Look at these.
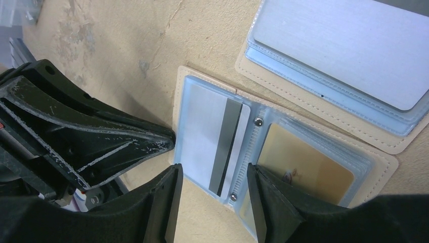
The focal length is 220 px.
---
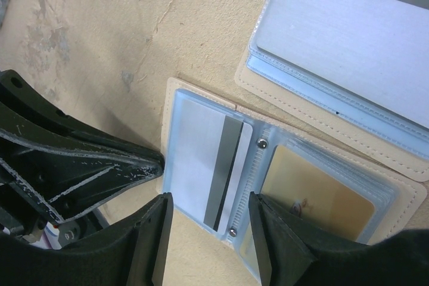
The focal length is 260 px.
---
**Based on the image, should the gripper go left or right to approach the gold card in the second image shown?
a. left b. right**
b. right

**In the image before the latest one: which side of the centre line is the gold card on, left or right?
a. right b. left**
a. right

